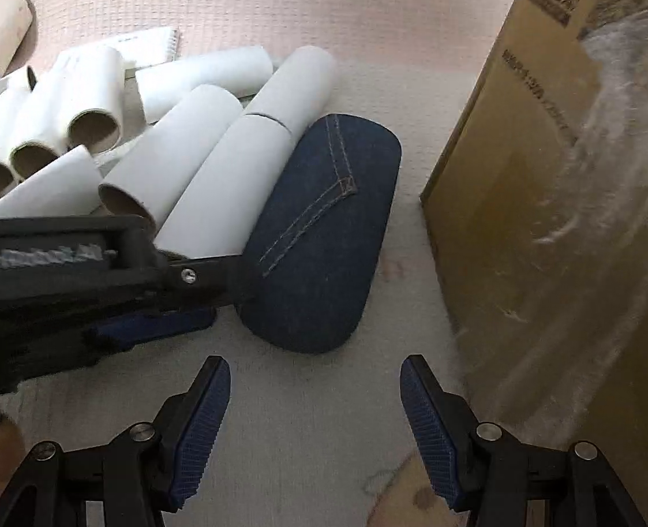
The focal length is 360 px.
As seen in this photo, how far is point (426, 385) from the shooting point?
0.324 ft

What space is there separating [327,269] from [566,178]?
11.7 cm

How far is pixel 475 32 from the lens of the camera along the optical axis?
15.32 inches

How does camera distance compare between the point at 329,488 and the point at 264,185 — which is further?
the point at 264,185

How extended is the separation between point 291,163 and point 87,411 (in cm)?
18.4

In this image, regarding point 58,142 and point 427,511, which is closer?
point 427,511

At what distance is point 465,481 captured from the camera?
0.07 m

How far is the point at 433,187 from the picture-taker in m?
0.22

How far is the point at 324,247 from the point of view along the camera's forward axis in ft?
0.59

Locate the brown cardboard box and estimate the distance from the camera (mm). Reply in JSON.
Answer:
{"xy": [570, 225], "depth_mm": 105}

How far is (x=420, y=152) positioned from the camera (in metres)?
0.27

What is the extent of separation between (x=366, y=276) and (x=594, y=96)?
139 mm

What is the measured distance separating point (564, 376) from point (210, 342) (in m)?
0.16

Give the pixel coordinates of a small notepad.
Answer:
(155, 44)

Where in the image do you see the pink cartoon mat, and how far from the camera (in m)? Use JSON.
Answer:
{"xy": [311, 456], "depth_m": 0.150}

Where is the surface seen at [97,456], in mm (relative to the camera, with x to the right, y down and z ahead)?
(-55, 47, 64)

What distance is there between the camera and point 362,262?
185 millimetres

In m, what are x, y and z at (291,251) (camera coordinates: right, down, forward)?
(-0.016, -0.006, 0.178)

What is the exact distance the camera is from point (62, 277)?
6.7cm

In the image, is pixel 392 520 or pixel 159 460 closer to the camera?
pixel 159 460
